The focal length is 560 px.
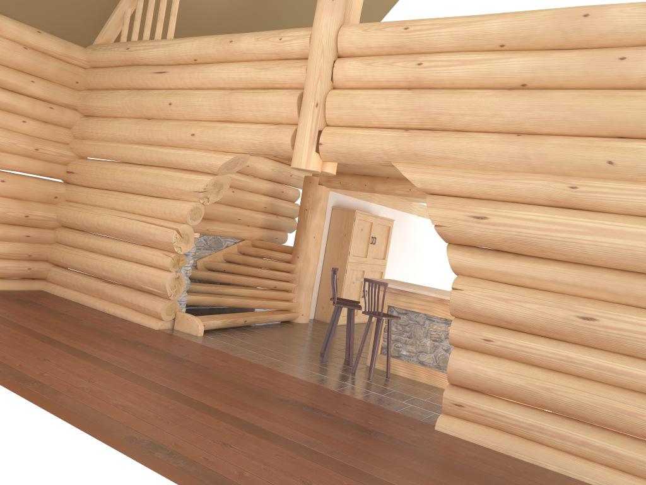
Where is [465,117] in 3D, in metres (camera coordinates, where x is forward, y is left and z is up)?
(6.06, -1.55, 1.36)

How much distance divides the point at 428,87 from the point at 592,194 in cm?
223

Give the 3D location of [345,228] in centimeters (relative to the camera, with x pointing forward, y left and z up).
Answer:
(1161, -46, 29)

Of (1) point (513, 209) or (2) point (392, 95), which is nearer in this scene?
(1) point (513, 209)

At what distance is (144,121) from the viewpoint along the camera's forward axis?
9.01 metres

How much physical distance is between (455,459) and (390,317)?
105 inches

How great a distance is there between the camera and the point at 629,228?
5.08m

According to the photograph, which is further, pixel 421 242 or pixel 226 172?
pixel 421 242

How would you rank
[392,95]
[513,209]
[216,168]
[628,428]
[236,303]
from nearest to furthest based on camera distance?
[628,428] < [513,209] < [392,95] < [216,168] < [236,303]

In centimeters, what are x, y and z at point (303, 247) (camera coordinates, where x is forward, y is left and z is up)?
(1109, 38, -9)

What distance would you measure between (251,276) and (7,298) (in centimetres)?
420

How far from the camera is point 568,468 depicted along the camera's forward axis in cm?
516

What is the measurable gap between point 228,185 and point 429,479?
5.40 meters

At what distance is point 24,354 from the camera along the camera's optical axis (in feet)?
20.0

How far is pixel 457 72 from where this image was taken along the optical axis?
6.20 metres

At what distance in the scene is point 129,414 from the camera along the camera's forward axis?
488 cm

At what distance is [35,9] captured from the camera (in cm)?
902

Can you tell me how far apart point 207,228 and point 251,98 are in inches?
141

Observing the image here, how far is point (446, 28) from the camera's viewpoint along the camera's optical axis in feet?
20.5

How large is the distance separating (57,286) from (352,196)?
6.22 m

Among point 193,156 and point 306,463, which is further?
point 193,156

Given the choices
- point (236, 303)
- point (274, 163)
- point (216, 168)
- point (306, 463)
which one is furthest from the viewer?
point (274, 163)

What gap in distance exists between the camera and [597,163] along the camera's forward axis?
5.29 m
